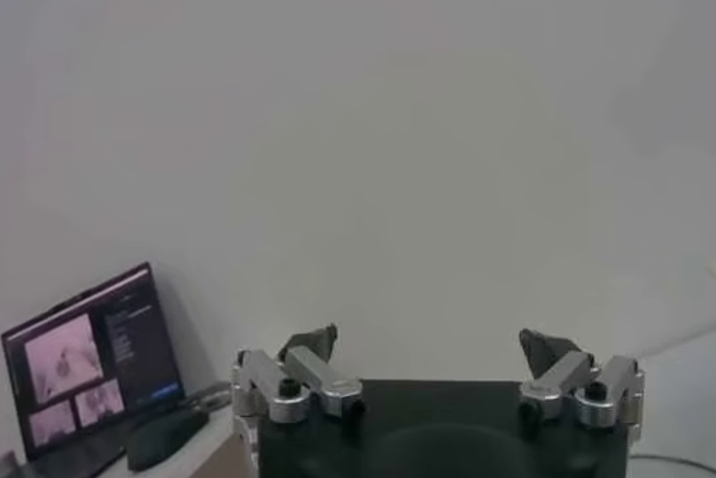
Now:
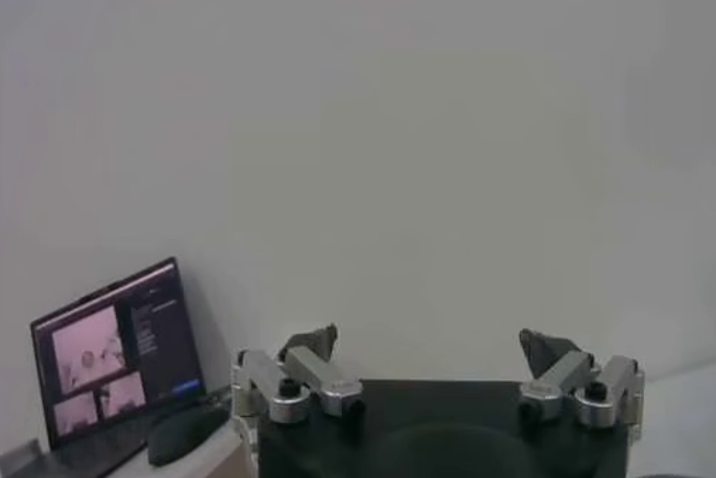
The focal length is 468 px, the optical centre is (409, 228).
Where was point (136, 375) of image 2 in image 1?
[113, 382]
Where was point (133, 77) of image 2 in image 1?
[99, 82]
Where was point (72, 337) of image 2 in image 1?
[46, 346]
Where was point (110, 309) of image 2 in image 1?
[84, 316]
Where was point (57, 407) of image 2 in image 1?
[32, 418]
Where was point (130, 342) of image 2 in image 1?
[106, 350]
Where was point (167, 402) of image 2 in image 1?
[146, 408]
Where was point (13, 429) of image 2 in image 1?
out of view
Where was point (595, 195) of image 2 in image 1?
[560, 190]
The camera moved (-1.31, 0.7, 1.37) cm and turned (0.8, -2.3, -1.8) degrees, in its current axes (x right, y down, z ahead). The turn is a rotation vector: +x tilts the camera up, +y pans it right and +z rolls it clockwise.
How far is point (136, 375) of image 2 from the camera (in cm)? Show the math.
In image 1: (113, 382)
Lens distortion: small
Without the rotation = (113, 382) rotated by (-0.8, 2.3, 1.8) degrees = (133, 377)
Shift in x = 133 - 136 = -3 px, too small to triangulate
Depth by eye ≈ 82.3 cm
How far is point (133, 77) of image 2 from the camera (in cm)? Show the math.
In image 1: (99, 82)
Lens distortion: small
Without the rotation = (99, 82) rotated by (-0.8, 2.3, 1.8) degrees = (131, 84)
Shift in y = 84 - 77 = 7 px, too small to triangulate
Depth by eye ≈ 82.7 cm
